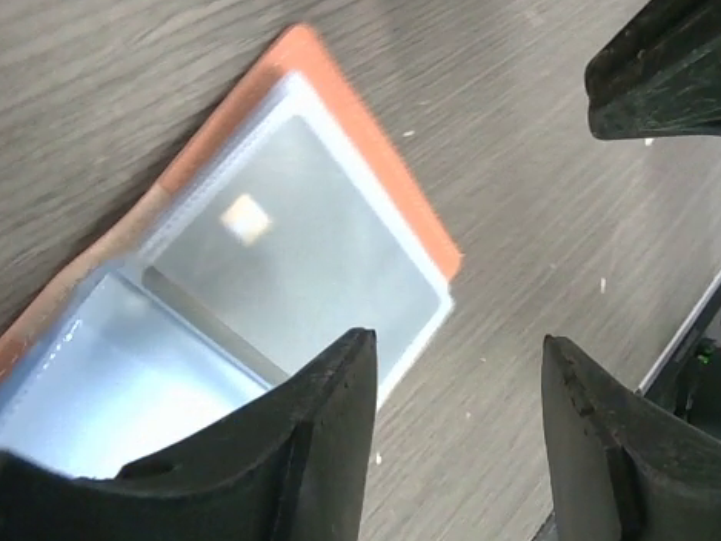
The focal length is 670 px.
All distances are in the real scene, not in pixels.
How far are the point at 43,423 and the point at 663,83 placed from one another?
0.151m

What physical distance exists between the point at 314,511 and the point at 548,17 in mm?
218

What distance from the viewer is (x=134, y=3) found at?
0.490 ft

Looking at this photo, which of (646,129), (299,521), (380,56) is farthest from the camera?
(380,56)

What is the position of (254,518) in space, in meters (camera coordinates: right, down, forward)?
(-0.010, 0.024, 0.067)

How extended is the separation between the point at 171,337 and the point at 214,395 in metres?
0.021

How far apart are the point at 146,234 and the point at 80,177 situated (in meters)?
0.017

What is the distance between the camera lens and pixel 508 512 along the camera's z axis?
0.307 m

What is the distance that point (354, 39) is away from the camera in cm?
18.9

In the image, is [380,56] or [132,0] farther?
[380,56]

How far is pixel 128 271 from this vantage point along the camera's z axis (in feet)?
0.501

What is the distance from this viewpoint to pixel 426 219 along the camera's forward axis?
0.724 ft

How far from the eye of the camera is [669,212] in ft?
1.203

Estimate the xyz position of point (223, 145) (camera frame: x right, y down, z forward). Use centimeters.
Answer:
(-3.0, -2.9, 15.9)

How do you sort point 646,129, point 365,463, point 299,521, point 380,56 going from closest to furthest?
point 299,521 → point 365,463 → point 646,129 → point 380,56

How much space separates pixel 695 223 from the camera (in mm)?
398

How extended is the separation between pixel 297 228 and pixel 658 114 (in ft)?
0.307

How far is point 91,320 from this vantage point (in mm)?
150

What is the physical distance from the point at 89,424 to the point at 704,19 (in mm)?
157

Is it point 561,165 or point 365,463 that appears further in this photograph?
point 561,165

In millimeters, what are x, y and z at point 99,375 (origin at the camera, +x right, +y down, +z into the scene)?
(-55, 23, 153)

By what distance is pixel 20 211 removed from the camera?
144mm

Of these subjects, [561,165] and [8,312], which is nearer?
[8,312]
